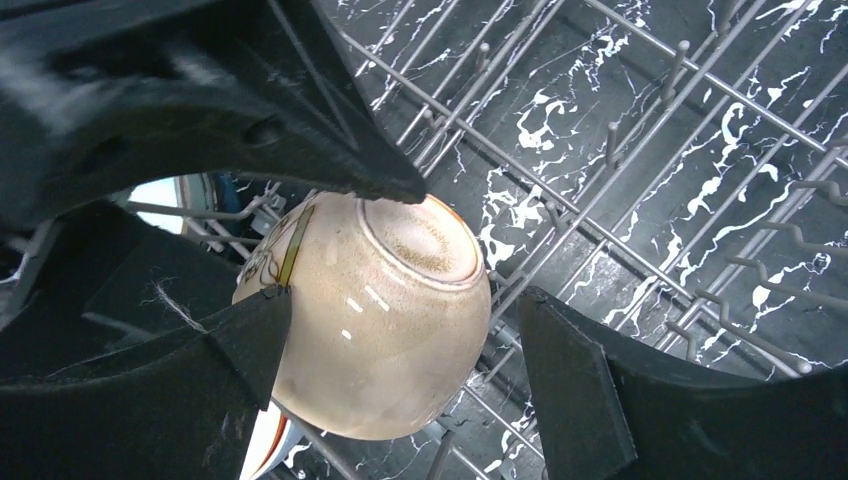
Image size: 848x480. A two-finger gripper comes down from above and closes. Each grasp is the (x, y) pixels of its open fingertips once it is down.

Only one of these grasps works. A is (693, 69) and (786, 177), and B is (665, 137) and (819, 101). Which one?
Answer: A

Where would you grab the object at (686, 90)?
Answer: [[699, 63], [781, 179]]

